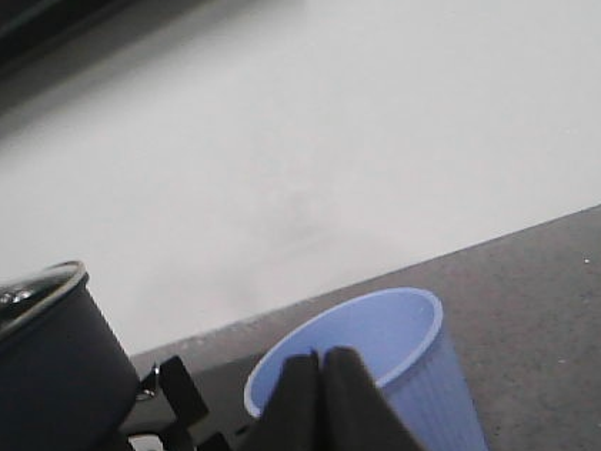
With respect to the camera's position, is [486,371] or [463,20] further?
[463,20]

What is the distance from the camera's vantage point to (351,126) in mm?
564

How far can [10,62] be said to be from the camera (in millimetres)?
575

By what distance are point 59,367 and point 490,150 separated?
347 millimetres

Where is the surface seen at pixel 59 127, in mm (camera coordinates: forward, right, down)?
(646, -219, -89)

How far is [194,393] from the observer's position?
1.565 feet

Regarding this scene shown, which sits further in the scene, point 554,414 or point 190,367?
point 190,367

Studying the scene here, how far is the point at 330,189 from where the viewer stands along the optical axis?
23.27 inches

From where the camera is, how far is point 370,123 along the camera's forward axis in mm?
558

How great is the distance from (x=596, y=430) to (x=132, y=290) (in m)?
0.484

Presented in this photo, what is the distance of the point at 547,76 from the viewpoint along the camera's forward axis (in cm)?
50.7

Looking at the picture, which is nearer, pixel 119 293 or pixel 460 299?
pixel 460 299

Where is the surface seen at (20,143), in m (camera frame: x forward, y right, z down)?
(0.665, -0.261, -0.077)

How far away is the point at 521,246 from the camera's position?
53.3 centimetres

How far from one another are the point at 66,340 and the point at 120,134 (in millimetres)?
284

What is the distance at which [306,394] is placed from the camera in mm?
95

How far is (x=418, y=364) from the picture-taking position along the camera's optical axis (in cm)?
23.1

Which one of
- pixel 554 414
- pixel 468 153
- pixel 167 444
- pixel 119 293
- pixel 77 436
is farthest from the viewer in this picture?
pixel 119 293

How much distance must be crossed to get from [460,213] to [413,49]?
0.454ft

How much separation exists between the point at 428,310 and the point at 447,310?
0.773ft

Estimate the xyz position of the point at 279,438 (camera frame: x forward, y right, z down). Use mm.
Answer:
(84, -3, 25)

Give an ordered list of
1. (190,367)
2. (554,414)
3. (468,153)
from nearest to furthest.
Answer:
(554,414), (468,153), (190,367)

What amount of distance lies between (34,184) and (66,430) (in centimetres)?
36.0
